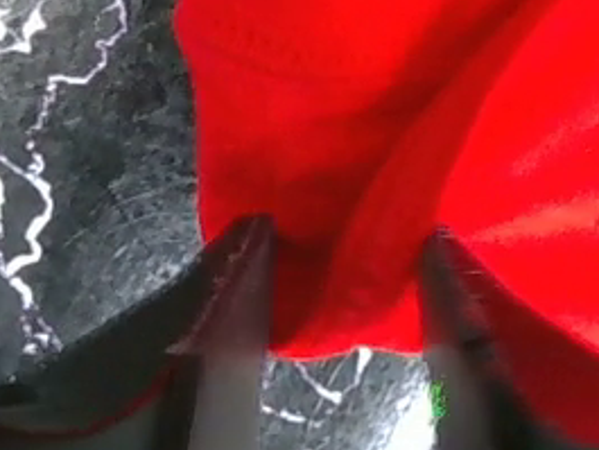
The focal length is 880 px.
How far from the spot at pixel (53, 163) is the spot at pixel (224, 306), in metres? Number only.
0.058

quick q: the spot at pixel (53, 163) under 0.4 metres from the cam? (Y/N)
Y

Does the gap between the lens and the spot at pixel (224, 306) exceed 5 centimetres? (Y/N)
Y

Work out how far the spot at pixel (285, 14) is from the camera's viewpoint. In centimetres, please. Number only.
12.4

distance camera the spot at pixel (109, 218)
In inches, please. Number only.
6.1

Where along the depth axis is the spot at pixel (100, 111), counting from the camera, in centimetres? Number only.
14.3

